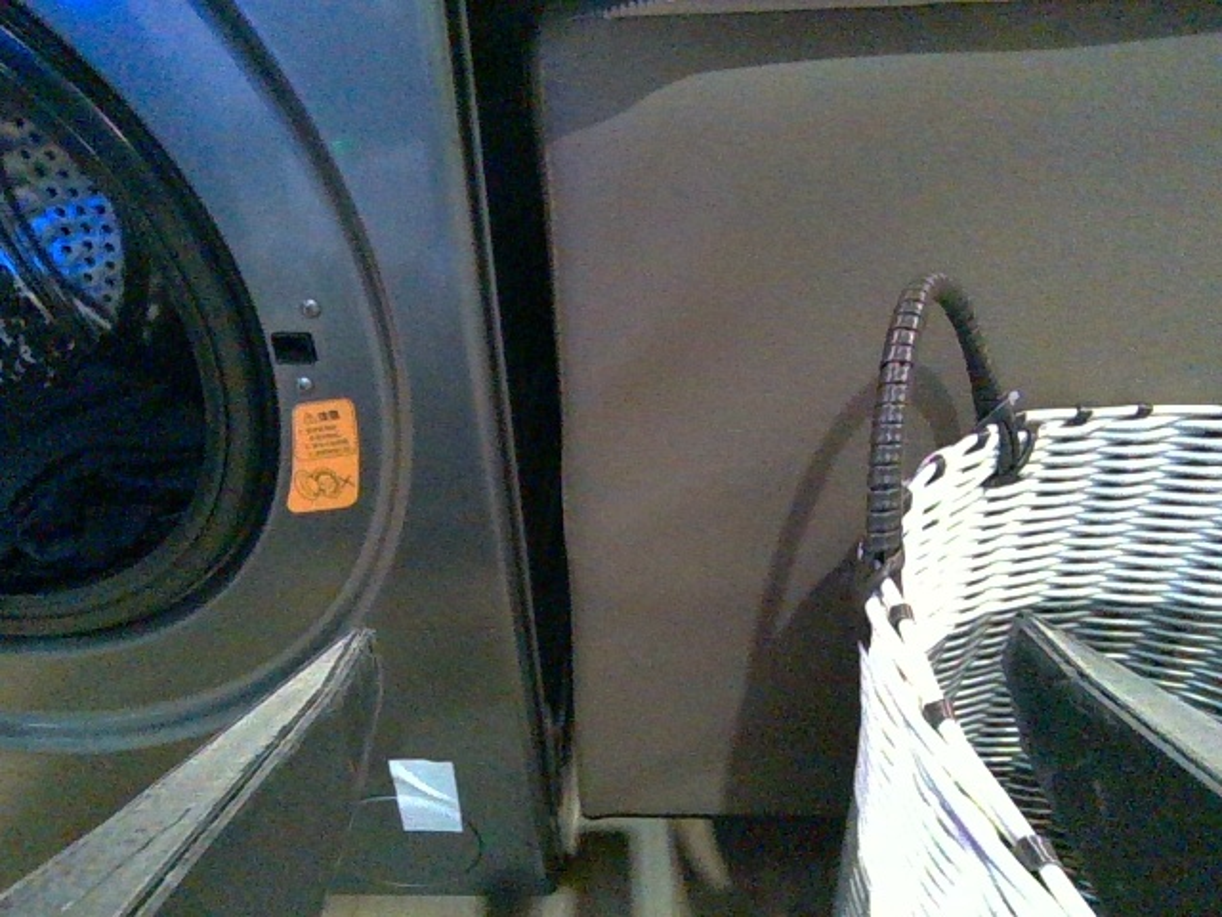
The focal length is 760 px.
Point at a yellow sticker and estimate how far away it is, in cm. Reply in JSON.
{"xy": [325, 425], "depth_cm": 36.4}
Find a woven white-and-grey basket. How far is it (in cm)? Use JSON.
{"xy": [1075, 516], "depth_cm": 38.6}
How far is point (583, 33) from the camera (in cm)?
29.6
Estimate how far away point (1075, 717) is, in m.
0.083
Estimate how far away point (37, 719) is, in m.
0.481
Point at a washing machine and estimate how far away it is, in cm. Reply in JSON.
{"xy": [256, 430], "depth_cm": 36.8}
